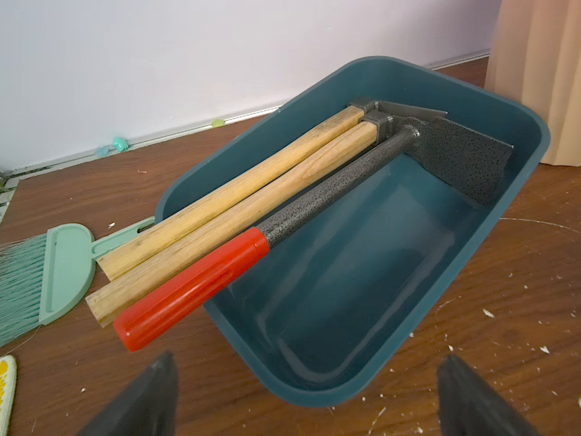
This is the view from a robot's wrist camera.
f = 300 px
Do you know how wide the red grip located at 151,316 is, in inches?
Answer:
1.0 in.
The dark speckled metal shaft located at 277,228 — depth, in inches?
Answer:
9.7 in.
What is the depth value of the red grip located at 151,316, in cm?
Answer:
19.4 cm.
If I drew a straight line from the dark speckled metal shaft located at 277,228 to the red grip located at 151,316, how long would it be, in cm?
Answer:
10.4 cm.
